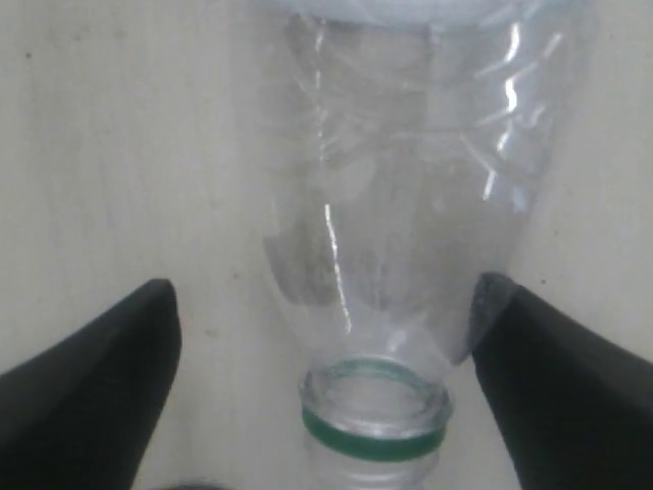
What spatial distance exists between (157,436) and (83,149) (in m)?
0.081

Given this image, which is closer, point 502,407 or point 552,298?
point 502,407

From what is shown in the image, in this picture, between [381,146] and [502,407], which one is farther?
[381,146]

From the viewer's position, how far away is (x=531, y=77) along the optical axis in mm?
128

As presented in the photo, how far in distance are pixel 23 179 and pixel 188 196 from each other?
0.042 m

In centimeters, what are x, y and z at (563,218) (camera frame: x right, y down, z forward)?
(6.3, -0.1, 13.4)

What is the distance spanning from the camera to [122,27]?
0.410ft

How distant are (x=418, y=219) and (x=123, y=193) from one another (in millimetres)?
77

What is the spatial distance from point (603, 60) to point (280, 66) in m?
0.082

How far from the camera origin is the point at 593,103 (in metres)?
0.130

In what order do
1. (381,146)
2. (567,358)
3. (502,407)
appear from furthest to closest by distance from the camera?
(381,146), (502,407), (567,358)

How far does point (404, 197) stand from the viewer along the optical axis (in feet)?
0.429

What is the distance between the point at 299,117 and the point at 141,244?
0.176 feet

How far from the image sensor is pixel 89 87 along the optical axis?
12.7cm

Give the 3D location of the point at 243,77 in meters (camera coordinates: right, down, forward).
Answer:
(-0.021, -0.037, 0.128)

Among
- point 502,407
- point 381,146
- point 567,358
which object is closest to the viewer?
point 567,358

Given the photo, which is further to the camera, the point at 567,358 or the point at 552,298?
the point at 552,298

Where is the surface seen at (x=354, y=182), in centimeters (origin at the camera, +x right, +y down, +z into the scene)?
(0.8, -1.0, 13.0)

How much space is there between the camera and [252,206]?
133 millimetres

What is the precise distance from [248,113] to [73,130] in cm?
4.4

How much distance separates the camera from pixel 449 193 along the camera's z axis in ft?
0.430

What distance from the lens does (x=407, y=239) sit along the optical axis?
13.2 cm

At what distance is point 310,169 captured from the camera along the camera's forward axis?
0.130m
